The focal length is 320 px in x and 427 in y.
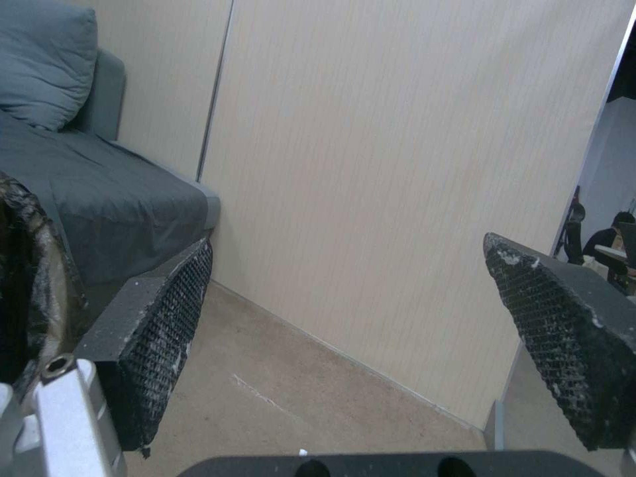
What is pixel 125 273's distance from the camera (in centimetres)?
92.1

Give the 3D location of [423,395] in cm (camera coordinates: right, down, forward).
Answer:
(40.3, 44.7, 124.4)

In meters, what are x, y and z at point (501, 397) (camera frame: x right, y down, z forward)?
(0.658, 0.426, 1.164)

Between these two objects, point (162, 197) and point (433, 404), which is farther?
point (433, 404)

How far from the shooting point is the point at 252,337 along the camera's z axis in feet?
3.833

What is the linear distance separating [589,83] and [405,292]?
745 mm

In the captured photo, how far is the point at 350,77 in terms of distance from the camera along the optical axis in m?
1.177

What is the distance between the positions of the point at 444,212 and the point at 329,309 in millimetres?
517

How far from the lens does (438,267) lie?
116.8 centimetres

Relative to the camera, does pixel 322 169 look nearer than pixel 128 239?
No

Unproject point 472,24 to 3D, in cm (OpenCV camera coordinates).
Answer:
(49.6, -52.5, 104.2)

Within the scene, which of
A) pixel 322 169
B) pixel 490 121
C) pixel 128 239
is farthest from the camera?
pixel 322 169

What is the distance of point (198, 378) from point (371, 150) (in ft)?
2.643

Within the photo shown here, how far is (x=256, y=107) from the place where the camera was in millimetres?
1296

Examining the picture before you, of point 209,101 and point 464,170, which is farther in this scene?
point 209,101

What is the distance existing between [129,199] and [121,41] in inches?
33.36

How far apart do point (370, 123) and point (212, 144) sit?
2.184 ft

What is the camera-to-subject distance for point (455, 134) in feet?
3.615

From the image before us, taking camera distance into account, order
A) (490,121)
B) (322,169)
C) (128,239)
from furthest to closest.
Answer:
(322,169)
(490,121)
(128,239)

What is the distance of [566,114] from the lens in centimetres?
99.9

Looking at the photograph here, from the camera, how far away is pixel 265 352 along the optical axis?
1126 mm

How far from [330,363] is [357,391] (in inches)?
5.47

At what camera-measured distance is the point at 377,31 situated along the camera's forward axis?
1131mm
